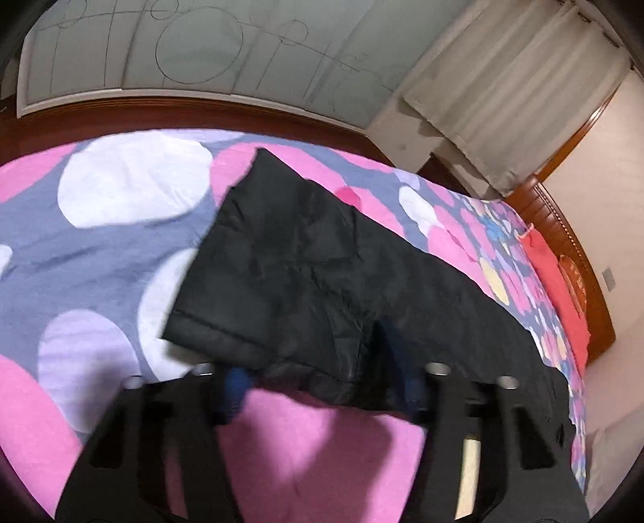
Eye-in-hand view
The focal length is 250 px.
Of the two, the point at (184, 121) and the point at (477, 291), the one nearest the camera is the point at (477, 291).
Of the two, the point at (166, 293) and the point at (492, 235), the one nearest the camera is the point at (166, 293).
Of the two, the point at (467, 148) and the point at (220, 236), the one nearest the camera is the point at (220, 236).
The estimated depth of the point at (378, 442) from the camera is 105 millimetres.
